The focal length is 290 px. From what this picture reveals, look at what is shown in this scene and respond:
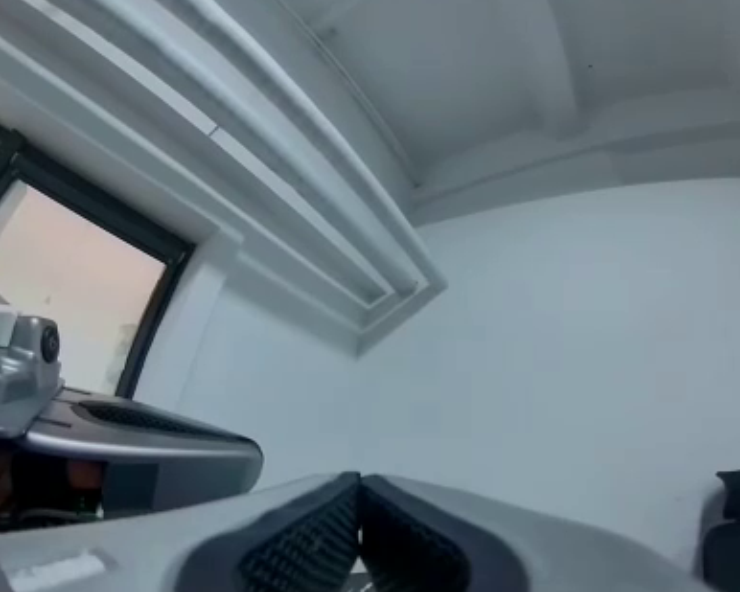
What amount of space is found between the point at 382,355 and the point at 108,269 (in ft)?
5.006

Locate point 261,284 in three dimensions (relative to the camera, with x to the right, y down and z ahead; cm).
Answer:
(-53.3, -6.4, 137.6)

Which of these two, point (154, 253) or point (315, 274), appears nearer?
point (154, 253)

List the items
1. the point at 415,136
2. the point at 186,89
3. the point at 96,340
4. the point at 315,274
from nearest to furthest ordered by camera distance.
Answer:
the point at 186,89
the point at 96,340
the point at 315,274
the point at 415,136

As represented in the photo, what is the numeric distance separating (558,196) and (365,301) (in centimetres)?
142.5

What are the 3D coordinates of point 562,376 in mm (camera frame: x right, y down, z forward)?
(855, 334, 1124)

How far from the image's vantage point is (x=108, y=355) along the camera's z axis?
0.970 metres

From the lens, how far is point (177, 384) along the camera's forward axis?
0.937 metres

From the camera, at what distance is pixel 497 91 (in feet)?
6.646

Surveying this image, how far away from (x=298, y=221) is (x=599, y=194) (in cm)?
172.0

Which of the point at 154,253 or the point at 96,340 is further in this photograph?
the point at 154,253

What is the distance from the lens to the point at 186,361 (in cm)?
98.5

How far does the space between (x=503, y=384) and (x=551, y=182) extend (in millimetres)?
1473

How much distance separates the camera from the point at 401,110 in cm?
226.9

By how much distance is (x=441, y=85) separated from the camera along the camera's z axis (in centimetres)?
206.1

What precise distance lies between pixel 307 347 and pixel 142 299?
873 mm

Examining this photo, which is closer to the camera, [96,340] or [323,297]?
[96,340]

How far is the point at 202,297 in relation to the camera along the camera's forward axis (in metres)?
1.082

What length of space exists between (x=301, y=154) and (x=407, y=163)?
158.8cm

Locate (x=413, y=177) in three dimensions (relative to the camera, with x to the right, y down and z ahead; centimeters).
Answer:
(40.3, -110.6, 263.0)

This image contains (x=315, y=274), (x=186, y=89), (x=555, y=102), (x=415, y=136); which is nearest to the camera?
(x=186, y=89)

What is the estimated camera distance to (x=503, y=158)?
86.93 inches

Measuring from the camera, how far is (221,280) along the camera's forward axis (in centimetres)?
116.0
